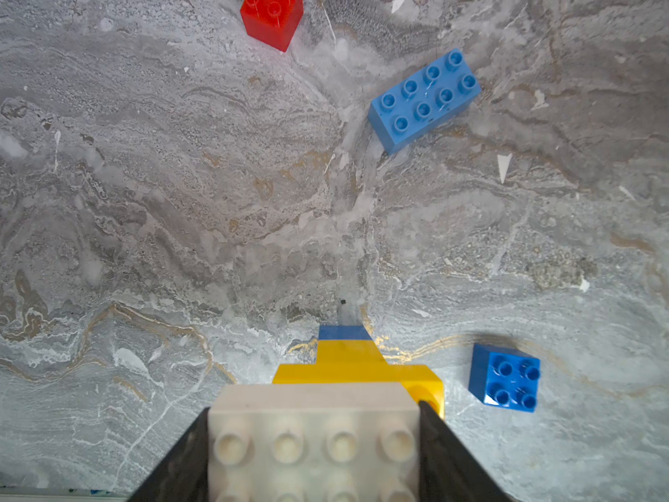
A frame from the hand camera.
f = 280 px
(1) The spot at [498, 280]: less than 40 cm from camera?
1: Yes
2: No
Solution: 1
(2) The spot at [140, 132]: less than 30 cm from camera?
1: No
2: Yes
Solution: 2
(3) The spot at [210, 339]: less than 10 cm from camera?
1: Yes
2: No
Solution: 2
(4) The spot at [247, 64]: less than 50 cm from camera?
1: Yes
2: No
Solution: 1
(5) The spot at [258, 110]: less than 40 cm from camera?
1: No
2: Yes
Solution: 2
